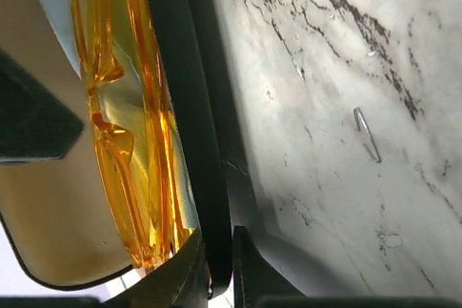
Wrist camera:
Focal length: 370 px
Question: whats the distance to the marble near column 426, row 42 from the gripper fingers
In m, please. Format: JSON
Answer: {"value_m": 0.104}

